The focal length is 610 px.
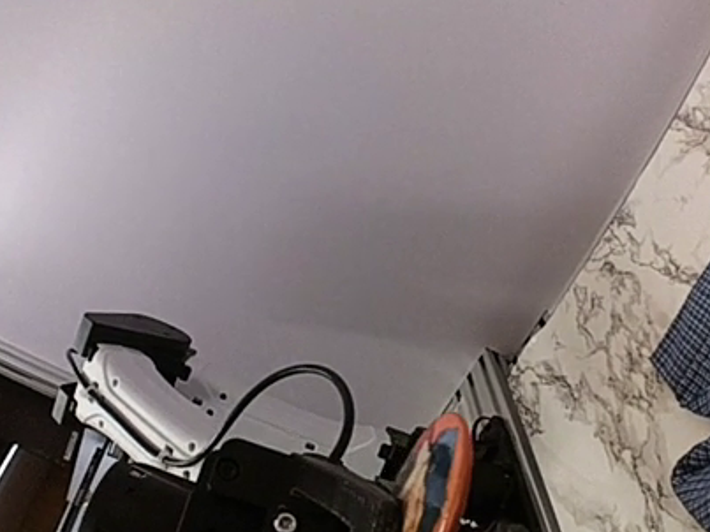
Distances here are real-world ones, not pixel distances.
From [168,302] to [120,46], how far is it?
30.8 centimetres

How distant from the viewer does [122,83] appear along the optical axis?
605 millimetres

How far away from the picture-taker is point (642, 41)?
1.928 ft

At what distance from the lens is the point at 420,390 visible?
0.784 meters

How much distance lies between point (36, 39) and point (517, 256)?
605 millimetres

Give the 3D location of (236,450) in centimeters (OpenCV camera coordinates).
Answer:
(-3.8, 5.9, 18.8)

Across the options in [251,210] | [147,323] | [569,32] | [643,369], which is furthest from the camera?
[251,210]

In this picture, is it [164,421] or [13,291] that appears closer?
[164,421]

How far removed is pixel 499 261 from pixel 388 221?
0.463 ft

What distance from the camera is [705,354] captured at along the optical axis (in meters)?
0.386

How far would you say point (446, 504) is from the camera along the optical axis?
99mm

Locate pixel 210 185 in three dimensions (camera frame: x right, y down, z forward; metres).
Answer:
(-0.160, -0.088, 0.658)

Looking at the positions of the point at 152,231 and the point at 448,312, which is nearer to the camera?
the point at 152,231

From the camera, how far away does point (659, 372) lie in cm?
42.8

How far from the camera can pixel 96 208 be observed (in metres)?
0.667

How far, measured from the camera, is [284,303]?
2.377 ft

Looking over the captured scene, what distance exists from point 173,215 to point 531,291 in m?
0.432

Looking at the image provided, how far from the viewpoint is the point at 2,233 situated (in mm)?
679

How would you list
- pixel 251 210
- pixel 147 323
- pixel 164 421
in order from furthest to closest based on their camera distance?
pixel 251 210 > pixel 147 323 > pixel 164 421

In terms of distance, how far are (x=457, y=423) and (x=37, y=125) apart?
0.667 meters

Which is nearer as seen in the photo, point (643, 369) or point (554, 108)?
point (643, 369)

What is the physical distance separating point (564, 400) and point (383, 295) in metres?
0.256

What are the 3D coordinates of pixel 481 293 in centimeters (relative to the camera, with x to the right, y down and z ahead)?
(15.2, 3.3, 71.8)
